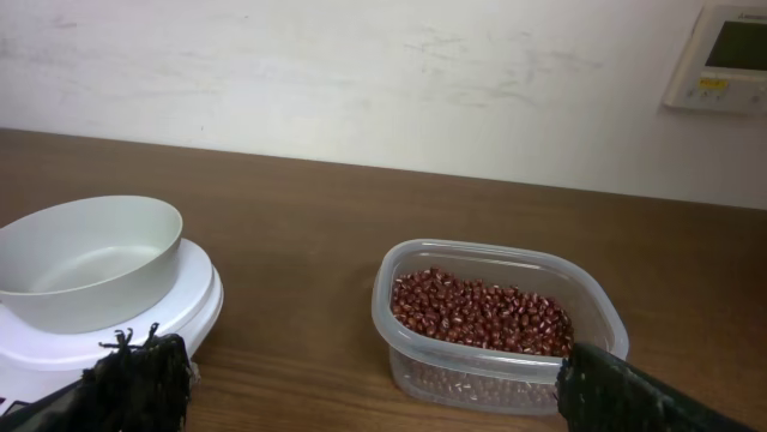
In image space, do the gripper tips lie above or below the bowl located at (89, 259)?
below

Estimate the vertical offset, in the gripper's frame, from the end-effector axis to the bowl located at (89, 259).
3.5 in down

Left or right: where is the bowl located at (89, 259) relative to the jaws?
left

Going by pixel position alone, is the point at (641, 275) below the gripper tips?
no

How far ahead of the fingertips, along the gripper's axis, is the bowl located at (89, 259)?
7.6 in

